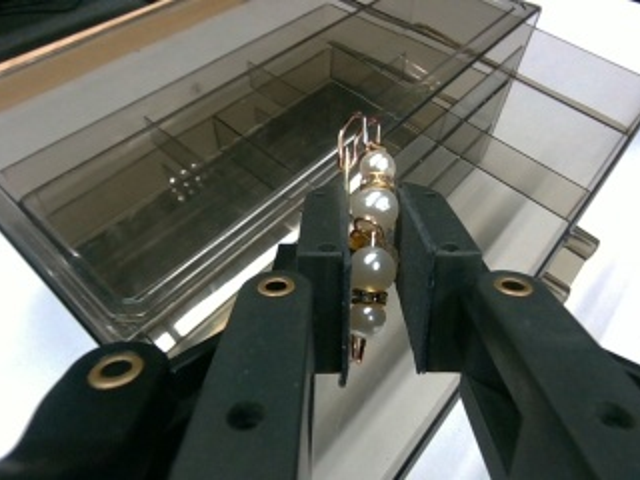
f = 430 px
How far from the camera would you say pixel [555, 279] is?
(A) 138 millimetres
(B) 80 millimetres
A
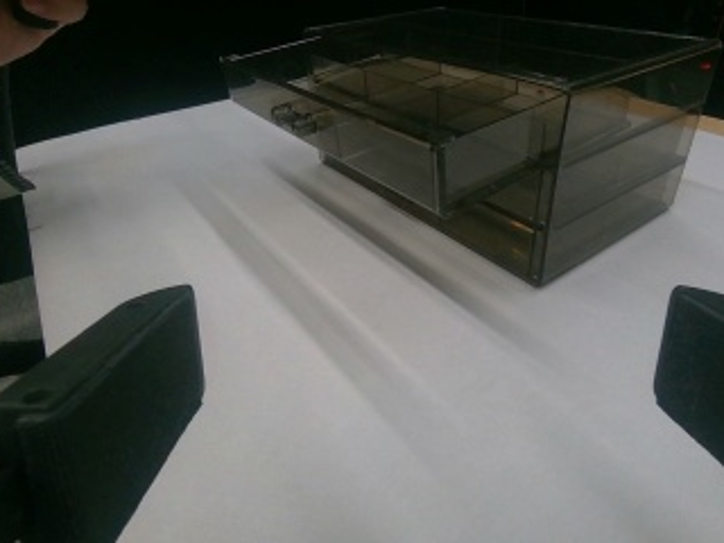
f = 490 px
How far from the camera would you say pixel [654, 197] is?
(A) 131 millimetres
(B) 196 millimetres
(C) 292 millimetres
C
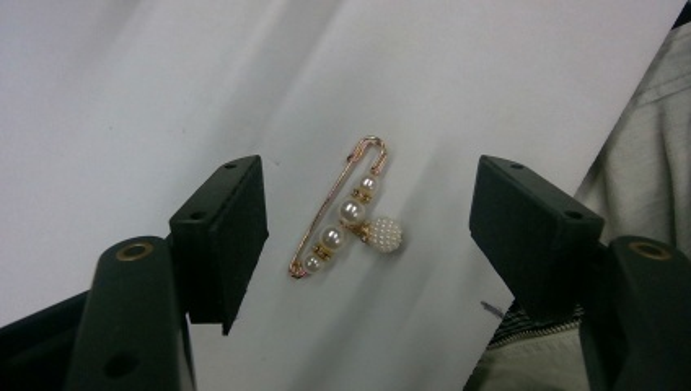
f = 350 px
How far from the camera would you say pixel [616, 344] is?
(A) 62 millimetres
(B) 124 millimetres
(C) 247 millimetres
A
